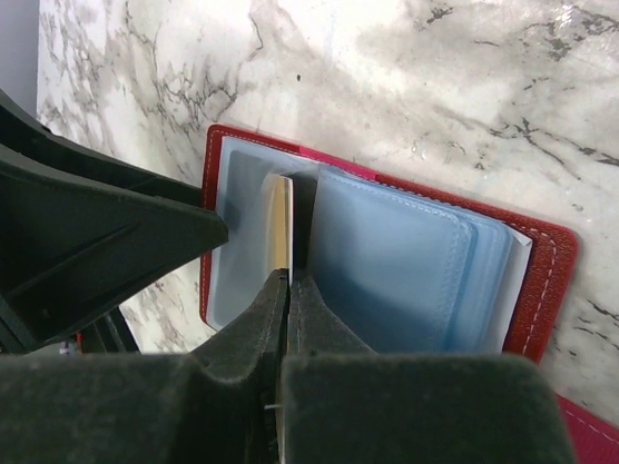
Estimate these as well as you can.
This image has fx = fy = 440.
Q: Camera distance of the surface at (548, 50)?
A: Approx. 10.0 centimeters.
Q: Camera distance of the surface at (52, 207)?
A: Approx. 15.3 centimeters.
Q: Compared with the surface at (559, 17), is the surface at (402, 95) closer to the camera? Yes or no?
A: No.
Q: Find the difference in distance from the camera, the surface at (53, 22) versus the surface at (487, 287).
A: Approx. 30.7 centimeters.
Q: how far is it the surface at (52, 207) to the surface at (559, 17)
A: Approx. 16.3 centimeters.
